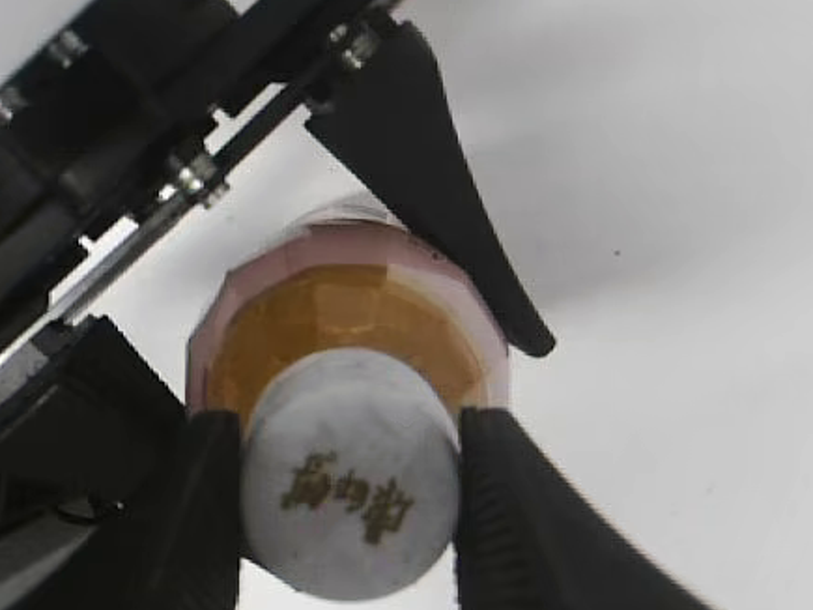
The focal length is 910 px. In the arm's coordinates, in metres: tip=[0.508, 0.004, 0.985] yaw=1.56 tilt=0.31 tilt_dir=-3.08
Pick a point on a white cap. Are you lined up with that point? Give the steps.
White cap: at (352, 474)
Spot straight below the gripper: (352, 481)
Offset right in the image ≈ 0.000 m
Offset up in the image ≈ 0.003 m
Image right, in the arm's axes = (cos(yaw), sin(yaw)) = (cos(1.56), sin(1.56)) = (0.011, 1.000)
Image up, in the arm's axes = (-sin(yaw), cos(yaw)) = (-1.000, 0.011)
Move = offset right × image right + offset up × image up = 0.000 × (0.011, 1.000) + 0.003 × (-1.000, 0.011) = (-0.003, 0.000) m
Goal = tip + move = (0.508, 0.004) + (-0.003, 0.000) = (0.505, 0.004) m
Length of the move = √((-0.003)² + 0.000²) = 0.003 m
Lined up (within 0.02 m)? 0.003 < 0.02, so yes
